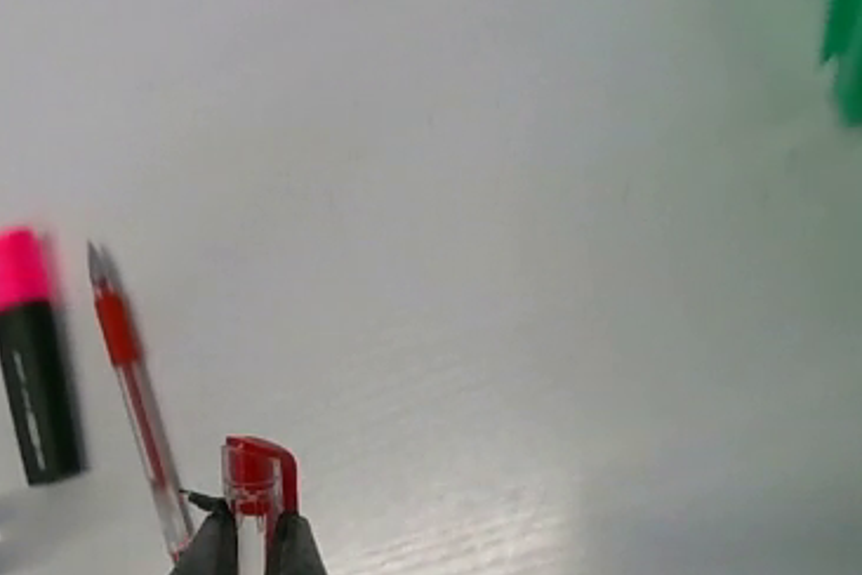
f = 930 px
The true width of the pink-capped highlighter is 2.5 cm.
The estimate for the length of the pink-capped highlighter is 10.5 cm.
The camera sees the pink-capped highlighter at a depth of 37.4 cm.
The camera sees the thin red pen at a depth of 35.7 cm.
